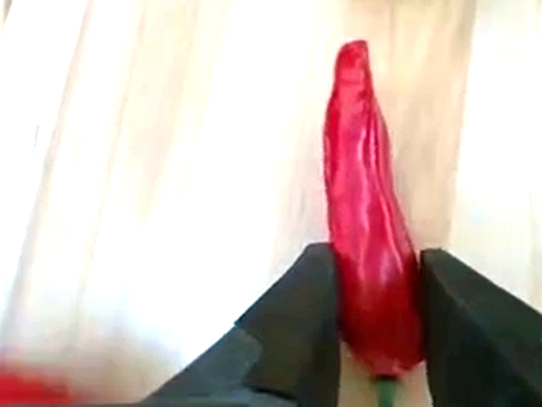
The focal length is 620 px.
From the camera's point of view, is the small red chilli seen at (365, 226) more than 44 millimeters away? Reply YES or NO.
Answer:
YES
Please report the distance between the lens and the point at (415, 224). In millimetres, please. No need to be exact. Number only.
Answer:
112
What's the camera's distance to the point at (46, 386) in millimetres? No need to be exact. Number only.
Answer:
113
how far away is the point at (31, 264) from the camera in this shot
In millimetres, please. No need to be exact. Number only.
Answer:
118
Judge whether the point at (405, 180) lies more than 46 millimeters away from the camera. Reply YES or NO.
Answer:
YES
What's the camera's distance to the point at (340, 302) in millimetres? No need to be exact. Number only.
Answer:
100
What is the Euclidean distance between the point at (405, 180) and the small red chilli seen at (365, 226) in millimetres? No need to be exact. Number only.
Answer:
18
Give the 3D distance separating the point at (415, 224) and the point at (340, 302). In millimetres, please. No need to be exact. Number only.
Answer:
23
